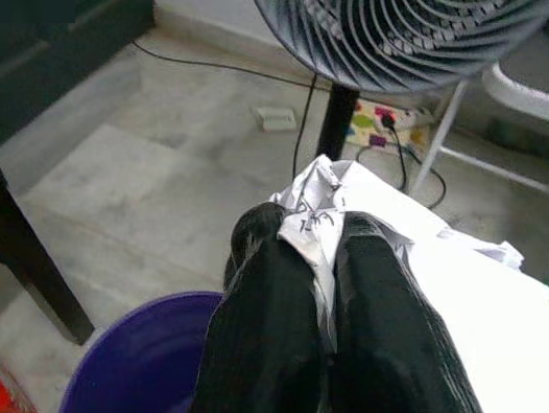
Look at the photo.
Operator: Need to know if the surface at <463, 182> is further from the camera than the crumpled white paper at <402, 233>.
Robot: Yes
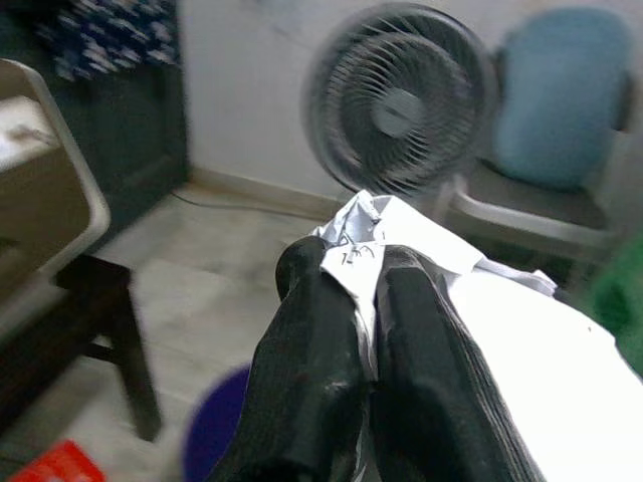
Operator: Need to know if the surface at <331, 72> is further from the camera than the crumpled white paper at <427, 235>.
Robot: Yes
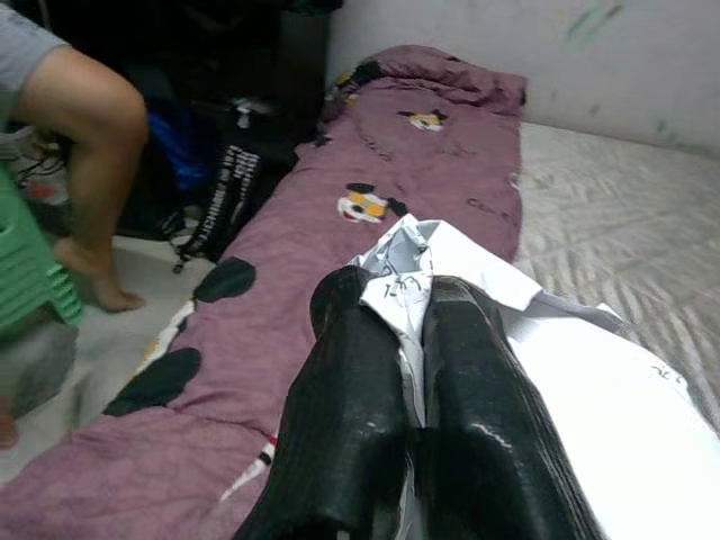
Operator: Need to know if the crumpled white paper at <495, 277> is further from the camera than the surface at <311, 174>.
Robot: No
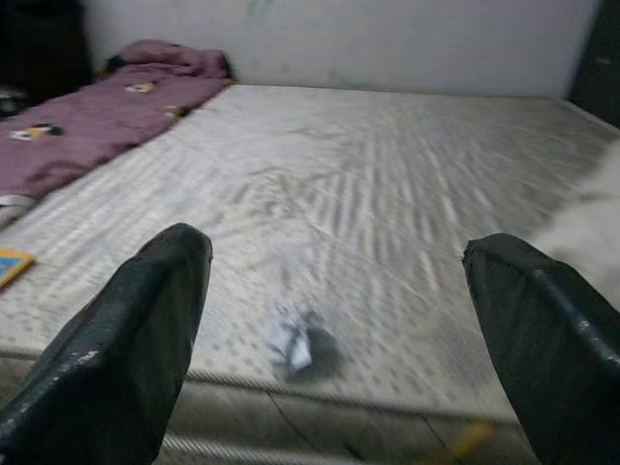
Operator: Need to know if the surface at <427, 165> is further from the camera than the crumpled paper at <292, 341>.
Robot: Yes
